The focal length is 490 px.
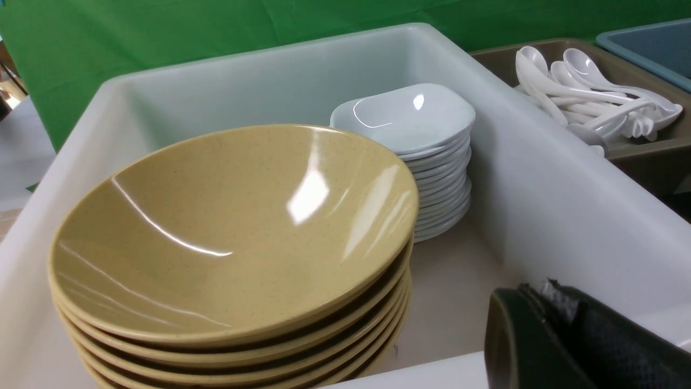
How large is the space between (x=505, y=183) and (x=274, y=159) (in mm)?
200

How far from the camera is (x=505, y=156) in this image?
16.52 inches

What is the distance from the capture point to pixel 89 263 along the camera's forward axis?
0.29 meters

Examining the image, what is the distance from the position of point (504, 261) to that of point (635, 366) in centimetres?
37.9

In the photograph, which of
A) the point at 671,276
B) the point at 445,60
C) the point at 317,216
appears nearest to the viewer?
the point at 671,276

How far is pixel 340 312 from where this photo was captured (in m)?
0.25

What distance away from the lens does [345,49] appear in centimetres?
59.3

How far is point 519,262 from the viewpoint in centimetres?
42.1

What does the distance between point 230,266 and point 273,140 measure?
104mm

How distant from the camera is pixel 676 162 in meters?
0.47

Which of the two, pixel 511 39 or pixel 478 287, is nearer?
pixel 478 287

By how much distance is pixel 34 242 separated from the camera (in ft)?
1.09

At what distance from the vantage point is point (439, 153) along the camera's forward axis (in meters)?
0.40

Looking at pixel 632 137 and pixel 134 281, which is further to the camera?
pixel 632 137

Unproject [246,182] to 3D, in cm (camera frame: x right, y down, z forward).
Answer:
(-8.0, -1.4, 38.7)

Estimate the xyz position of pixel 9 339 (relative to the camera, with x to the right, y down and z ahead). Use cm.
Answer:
(-19.6, 8.1, 28.3)

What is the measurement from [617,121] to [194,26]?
483mm

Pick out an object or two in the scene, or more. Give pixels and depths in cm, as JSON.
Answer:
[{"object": "white box", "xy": [550, 205], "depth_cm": 36.2}]
